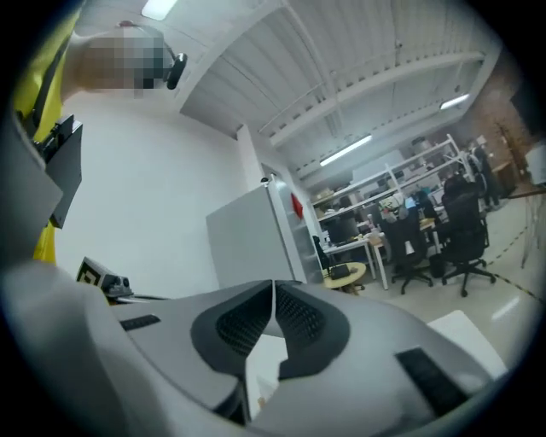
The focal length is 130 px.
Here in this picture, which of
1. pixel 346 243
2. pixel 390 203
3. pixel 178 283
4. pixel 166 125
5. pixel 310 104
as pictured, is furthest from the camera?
pixel 346 243

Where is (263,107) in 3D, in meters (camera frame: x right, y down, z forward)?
(-0.144, -1.540, 1.491)

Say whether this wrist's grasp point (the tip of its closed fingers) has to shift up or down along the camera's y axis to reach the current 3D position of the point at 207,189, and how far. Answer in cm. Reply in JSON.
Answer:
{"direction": "up", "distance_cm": 29.0}

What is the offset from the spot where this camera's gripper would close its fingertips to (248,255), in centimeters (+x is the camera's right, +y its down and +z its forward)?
(-12.2, 15.4, 54.3)

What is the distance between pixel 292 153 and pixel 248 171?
1.627 m

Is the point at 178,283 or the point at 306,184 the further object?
the point at 306,184

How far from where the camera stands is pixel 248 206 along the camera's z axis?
67.5cm

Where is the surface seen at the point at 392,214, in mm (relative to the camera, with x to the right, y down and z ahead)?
(1363, -17, 1156)

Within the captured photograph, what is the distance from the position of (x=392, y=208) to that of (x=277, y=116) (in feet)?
6.571

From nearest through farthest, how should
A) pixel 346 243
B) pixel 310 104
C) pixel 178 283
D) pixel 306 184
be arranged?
pixel 178 283 → pixel 310 104 → pixel 346 243 → pixel 306 184

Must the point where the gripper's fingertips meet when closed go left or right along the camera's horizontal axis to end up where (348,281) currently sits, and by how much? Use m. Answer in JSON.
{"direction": "right", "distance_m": 0.634}

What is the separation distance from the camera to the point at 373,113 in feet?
5.972

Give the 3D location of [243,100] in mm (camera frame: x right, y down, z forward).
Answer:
(-388, -1509, 1314)

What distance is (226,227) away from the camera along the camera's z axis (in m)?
0.730

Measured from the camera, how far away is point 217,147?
4.329ft

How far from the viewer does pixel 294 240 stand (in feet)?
1.822

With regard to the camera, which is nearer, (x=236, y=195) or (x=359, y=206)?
(x=236, y=195)

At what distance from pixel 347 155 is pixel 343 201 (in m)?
1.322

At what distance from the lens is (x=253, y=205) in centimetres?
66.3

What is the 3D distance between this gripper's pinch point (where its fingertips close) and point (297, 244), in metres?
0.480

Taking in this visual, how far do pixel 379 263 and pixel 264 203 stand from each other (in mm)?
1951

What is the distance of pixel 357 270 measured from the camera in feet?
3.391

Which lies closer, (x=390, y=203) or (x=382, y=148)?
(x=390, y=203)

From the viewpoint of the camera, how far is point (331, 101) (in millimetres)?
1462

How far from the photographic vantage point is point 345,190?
8.936 ft

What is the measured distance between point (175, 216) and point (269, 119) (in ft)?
6.194

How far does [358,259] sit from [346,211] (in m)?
1.196
